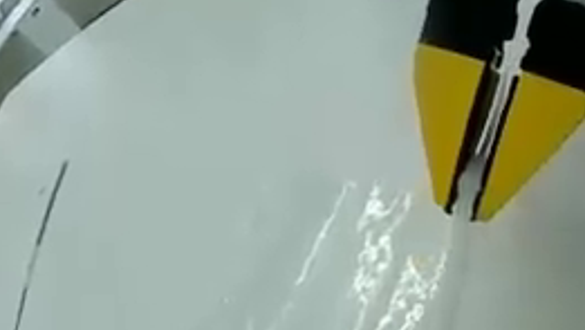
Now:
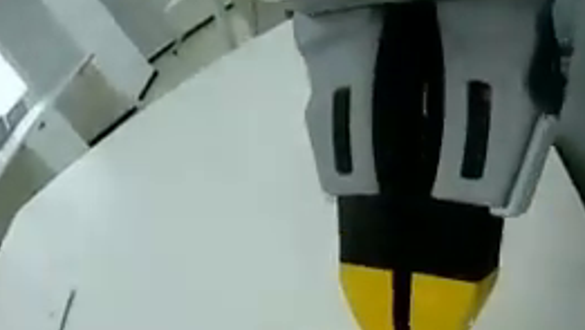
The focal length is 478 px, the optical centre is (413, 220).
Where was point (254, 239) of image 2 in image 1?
[272, 99]
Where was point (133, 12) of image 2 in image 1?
out of view
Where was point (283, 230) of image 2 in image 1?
[306, 90]
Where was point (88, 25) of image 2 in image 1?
out of view
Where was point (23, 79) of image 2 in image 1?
out of view
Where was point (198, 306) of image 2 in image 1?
[205, 169]
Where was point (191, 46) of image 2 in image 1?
out of view
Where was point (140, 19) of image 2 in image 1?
out of view
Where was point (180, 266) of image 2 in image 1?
[186, 128]
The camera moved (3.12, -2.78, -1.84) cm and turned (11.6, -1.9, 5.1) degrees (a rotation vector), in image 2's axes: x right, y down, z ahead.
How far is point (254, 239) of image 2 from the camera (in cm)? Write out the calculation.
Same point in image 1: (272, 99)
Lens distortion: too large to triangulate
Depth ≈ 39.2 cm
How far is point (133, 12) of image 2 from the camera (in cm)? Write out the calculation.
Same point in image 1: out of view, so can't triangulate
Depth ≈ 350.0 cm
